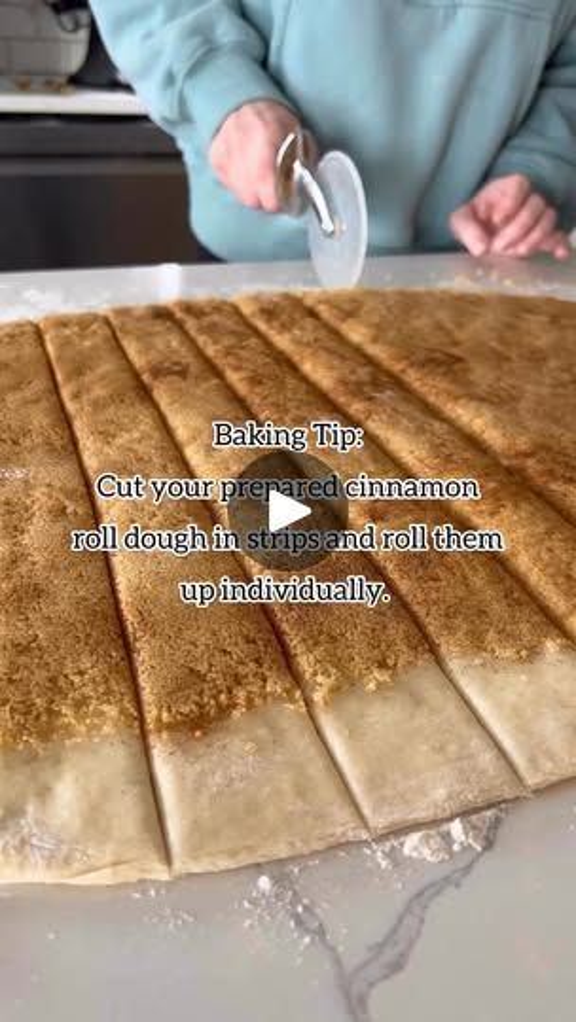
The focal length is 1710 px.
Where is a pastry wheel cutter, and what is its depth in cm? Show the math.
Position in the image: (324, 207)
Endpoints: (298, 131), (353, 286)
Apparent size = √((353 - 298)² + (286 - 131)²) = 164 px
True size ≈ 12.5 cm
Distance = focal length · true size / apparent size = 1710 · 12.5 / 164 = 130.3 cm
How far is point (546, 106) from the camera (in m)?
1.442
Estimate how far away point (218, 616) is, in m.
0.853
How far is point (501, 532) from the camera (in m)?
0.935
